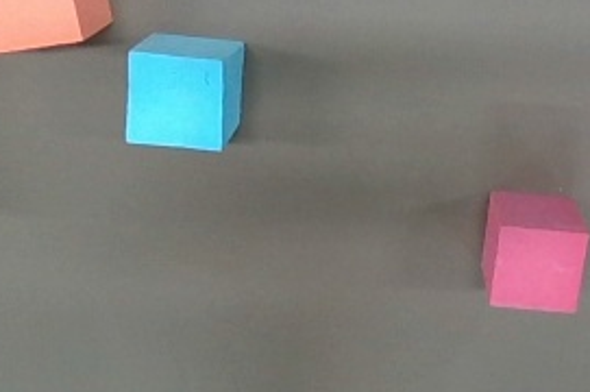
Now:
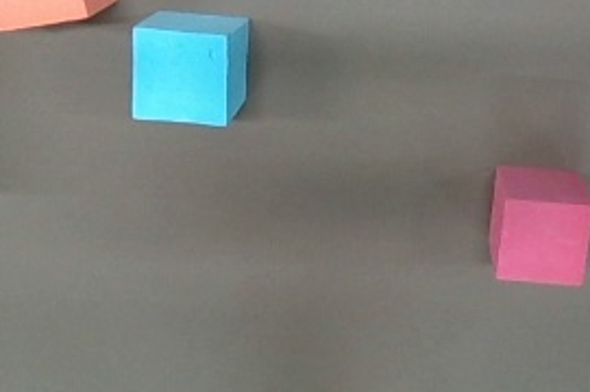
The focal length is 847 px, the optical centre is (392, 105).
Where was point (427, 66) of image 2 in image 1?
[423, 91]
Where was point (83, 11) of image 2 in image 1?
[78, 35]
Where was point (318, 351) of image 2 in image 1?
[309, 375]
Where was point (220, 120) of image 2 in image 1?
[215, 145]
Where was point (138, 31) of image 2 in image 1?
[133, 55]
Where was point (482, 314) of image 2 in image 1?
[473, 339]
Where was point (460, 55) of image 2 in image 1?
[456, 81]
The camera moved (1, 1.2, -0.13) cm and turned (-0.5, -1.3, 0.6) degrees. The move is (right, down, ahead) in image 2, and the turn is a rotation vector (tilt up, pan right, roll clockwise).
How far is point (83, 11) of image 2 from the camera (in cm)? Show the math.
Same point in image 1: (78, 35)
Lens distortion: small
Without the rotation = (78, 35) rotated by (0.5, 1.3, -0.6) degrees = (99, 31)
Shift in y = 31 - 11 = 20 px
Pixels from centre = 31 - 105 = -74 px
Depth = (focal length * move down - pixels from centre * move ahead) / shift = (847 * 1.2 - (-74) * (-0.13)) / 20 = (1016.4 - 9.62) / 20 = 1006.78 / 20 = 50.3 cm
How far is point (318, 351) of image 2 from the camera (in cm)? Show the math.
Same point in image 1: (309, 375)
Lens distortion: small
Without the rotation = (309, 375) rotated by (0.5, 1.3, -0.6) degrees = (331, 367)
Shift in y = 367 - 351 = 16 px
Pixels from centre = 367 - 105 = 262 px
Depth = (focal length * move down - pixels from centre * move ahead) / shift = (847 * 1.2 - 262 * (-0.13)) / 16 = (1016.4 - (-34.06)) / 16 = 1050.46 / 16 = 65.7 cm
